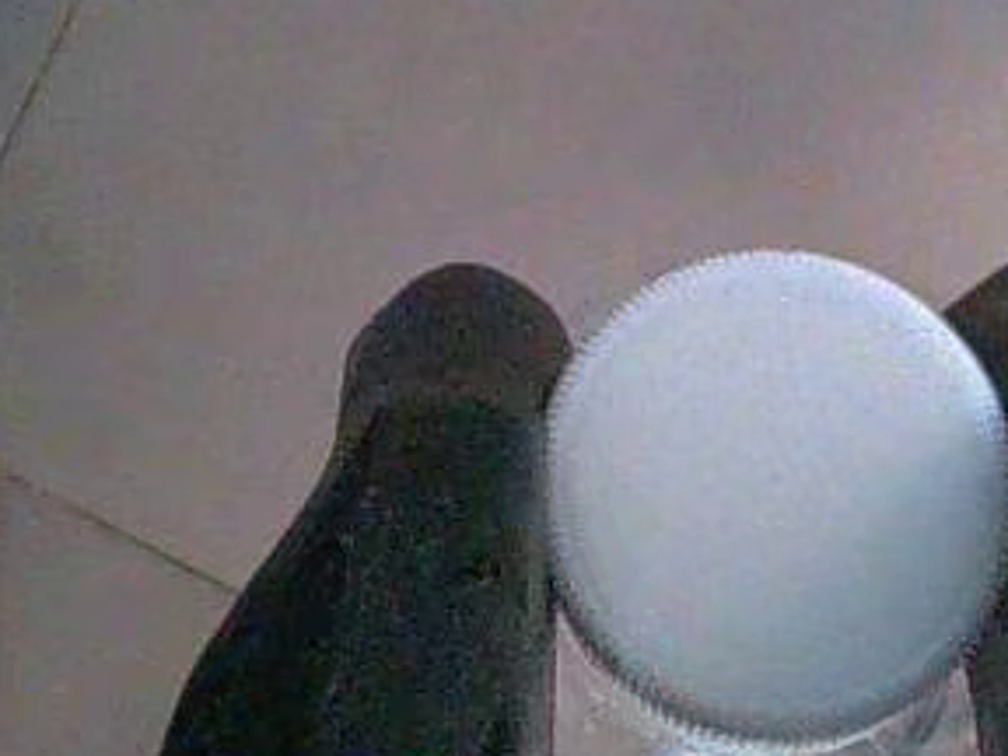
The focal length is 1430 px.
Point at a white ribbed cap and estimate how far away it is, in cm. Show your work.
Pixel: (775, 439)
Endpoints: (780, 253), (780, 740)
Size in pixels = 740 - 253 = 487 px
True size ≈ 2.7 cm
Depth = focal length · true size / size in pixels = 1430 · 2.7 / 487 = 7.9 cm
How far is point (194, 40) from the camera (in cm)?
68.2
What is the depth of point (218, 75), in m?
0.681
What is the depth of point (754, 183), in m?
0.656
